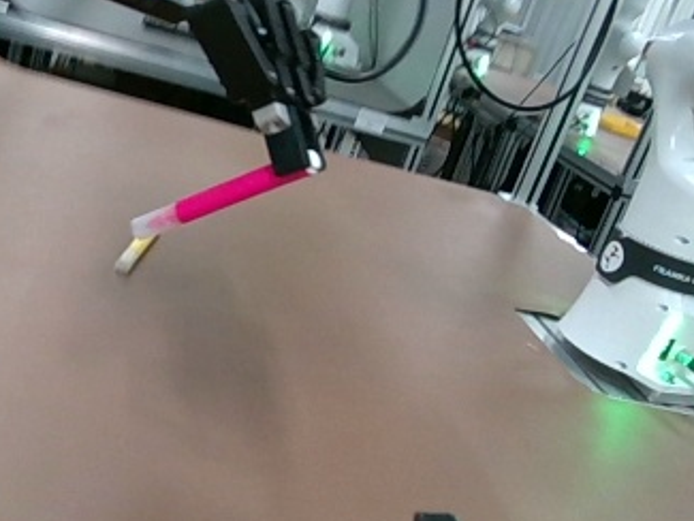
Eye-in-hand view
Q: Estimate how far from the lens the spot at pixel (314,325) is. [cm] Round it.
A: The spot at pixel (314,325) sits about 85 cm away.
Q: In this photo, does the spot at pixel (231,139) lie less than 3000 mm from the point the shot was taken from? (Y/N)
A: Y.
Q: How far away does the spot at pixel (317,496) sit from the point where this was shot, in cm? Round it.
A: Maybe 59 cm.
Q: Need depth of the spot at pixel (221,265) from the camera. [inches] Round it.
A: It's about 36 in away.
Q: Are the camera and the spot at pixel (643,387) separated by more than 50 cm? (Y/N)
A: Y.
